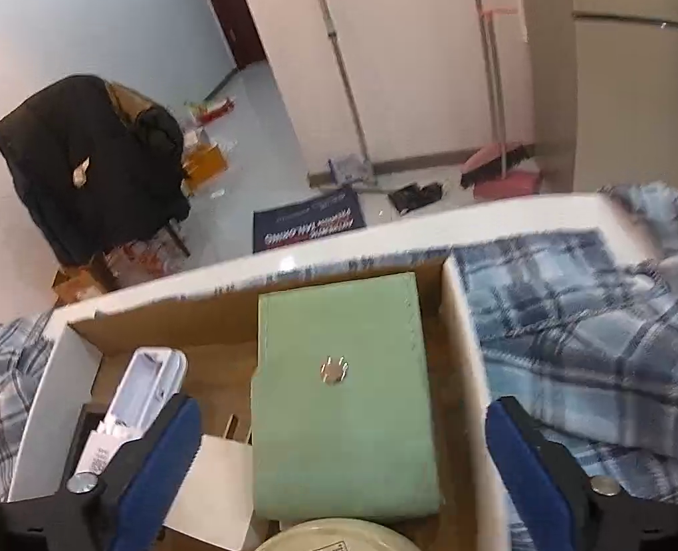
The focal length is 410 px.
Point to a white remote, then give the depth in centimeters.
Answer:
(145,390), 18.4 centimeters

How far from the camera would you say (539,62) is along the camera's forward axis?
1.10m

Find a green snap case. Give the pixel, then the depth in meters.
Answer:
[343,396], 0.148 meters

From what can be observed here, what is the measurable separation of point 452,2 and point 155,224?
130.6 centimetres

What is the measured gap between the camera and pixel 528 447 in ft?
0.26

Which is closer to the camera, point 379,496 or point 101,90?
point 379,496

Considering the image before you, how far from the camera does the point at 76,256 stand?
1305 millimetres

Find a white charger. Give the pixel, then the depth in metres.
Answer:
(215,494), 0.149 metres

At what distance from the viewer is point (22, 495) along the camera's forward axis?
151 mm

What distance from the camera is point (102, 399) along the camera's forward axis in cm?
21.9

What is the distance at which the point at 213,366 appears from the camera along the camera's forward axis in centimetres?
21.4

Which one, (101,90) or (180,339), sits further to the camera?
(101,90)

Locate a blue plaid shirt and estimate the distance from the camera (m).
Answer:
(675, 350), 0.132 m

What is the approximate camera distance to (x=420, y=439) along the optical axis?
0.441ft

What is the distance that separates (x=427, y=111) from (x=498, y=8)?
0.48 metres

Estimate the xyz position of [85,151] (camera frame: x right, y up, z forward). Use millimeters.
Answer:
(-815, 407, 1090)

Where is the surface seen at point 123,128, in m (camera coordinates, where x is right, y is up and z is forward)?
(-0.685, 0.474, 1.117)

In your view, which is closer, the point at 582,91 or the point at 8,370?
the point at 8,370

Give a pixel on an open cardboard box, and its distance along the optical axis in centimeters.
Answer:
(464,376), 15.3 centimeters

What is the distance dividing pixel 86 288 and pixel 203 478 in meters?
1.72

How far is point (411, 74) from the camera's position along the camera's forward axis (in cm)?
131.1

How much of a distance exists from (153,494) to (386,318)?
111 mm
